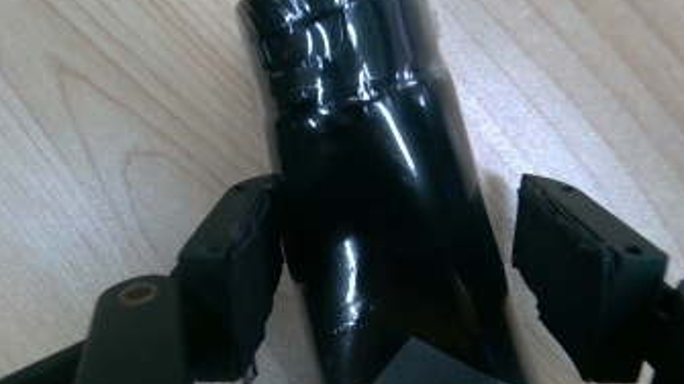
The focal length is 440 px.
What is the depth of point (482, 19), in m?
0.110
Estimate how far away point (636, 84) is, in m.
0.110
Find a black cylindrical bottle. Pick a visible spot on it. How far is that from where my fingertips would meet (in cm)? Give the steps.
Where the fingertips would meet: at (395, 215), depth ~ 11.2 cm
Black cylindrical bottle: at (388, 246), depth ~ 7.2 cm
Forward = object depth - fingertip depth = 7.2 - 11.2 = -4.0 cm
Right of the fingertips ~ -0.4 cm
Down from the fingertips ~ 0.2 cm
Total distance = sqrt(forward**2 + right**2 + down**2) = sqrt((-4.0)**2 + (-0.4)**2 + 0.2**2) = 4.0 cm
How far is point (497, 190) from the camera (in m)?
0.112
